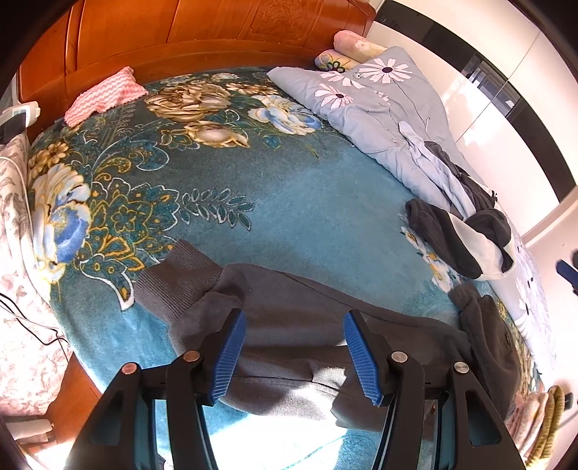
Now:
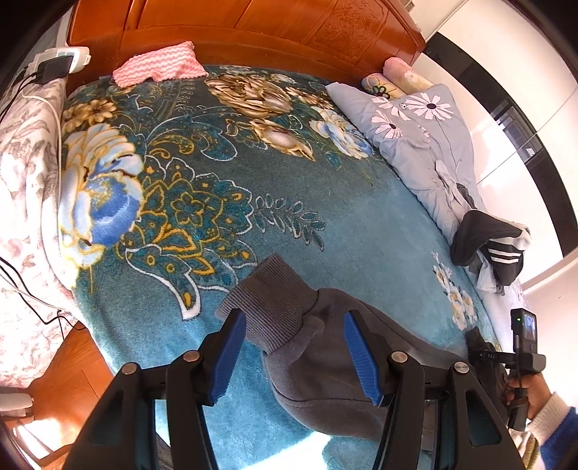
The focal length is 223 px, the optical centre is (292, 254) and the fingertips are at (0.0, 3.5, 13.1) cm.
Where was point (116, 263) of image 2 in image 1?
[74, 274]
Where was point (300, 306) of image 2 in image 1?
[199, 283]
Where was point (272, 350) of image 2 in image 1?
[171, 325]
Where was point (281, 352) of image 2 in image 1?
[174, 326]
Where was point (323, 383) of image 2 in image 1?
[242, 360]
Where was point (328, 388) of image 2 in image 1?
[246, 365]
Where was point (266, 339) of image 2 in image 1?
[167, 316]
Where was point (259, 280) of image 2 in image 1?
[166, 265]
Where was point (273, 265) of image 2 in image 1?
[175, 249]
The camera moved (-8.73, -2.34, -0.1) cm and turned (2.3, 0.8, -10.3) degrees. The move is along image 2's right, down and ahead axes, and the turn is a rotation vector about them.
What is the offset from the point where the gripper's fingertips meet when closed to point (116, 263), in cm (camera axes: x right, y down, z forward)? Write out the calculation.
In image 1: (74, 274)
Lens distortion: too large to triangulate
Depth by eye ≈ 15.1 cm
Right of the camera ≈ -15.5 cm
Down from the camera ≈ 0.8 cm
Offset = (right, down, depth) − fingertips = (-15.5, 0.8, 15.1) − (0.0, 3.5, 13.1) = (-15.5, -2.7, 2.0) cm
Between the fingers? no
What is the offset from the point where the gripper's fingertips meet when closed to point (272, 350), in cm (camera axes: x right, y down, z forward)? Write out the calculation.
In image 1: (171, 325)
Lens distortion: too large to triangulate
Depth by eye ≈ 14.2 cm
Right of the camera ≈ -1.4 cm
Down from the camera ≈ 6.6 cm
Offset = (right, down, depth) − fingertips = (-1.4, 6.6, 14.2) − (0.0, 3.5, 13.1) = (-1.4, 3.1, 1.1) cm
Between the fingers? no
